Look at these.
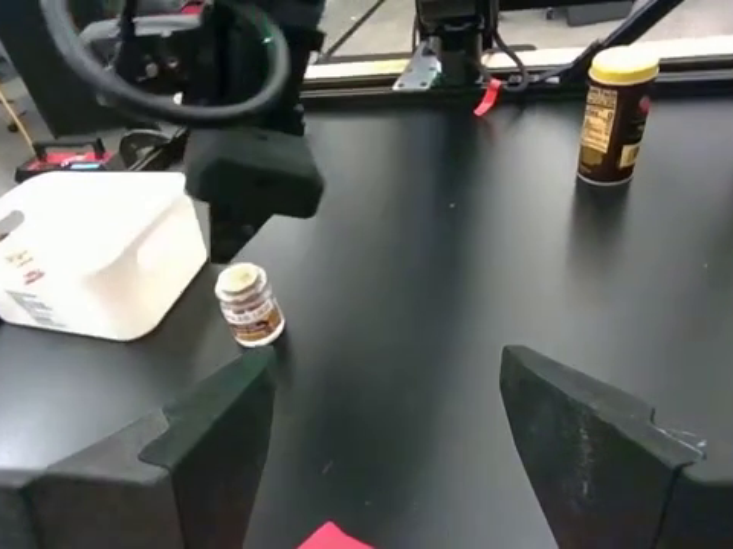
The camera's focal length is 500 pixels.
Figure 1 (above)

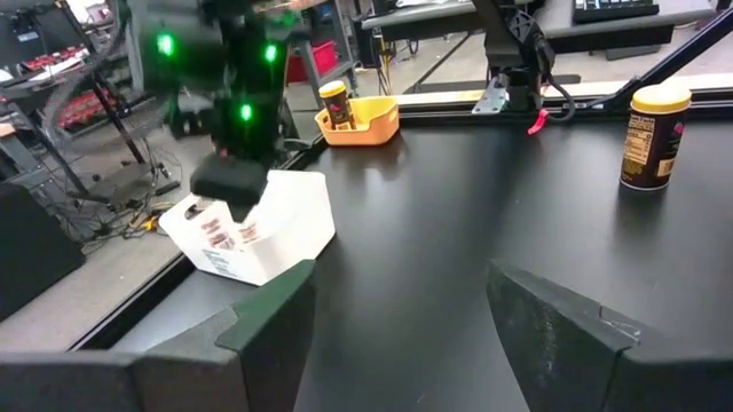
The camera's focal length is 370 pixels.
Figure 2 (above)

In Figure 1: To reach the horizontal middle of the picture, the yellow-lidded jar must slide left.
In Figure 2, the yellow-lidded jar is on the right.
